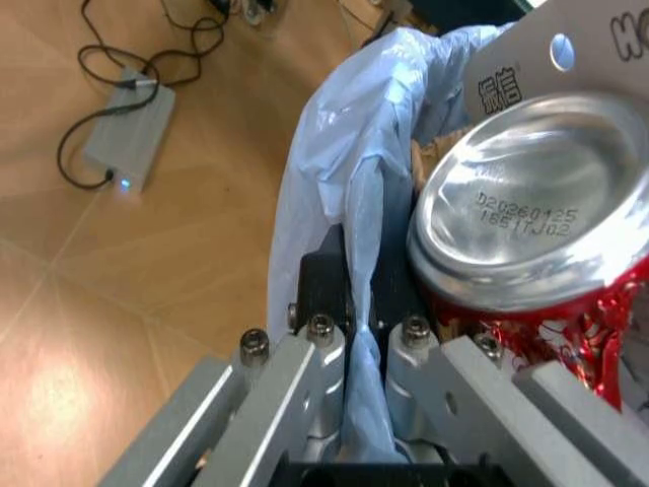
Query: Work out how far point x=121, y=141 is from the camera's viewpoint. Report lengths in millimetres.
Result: 826 mm
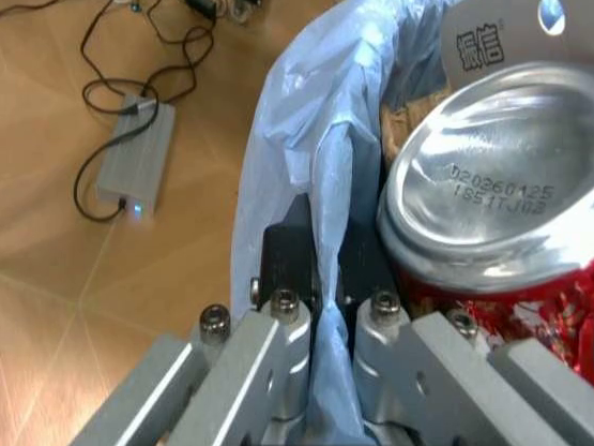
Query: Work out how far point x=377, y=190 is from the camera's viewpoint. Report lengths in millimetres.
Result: 115 mm
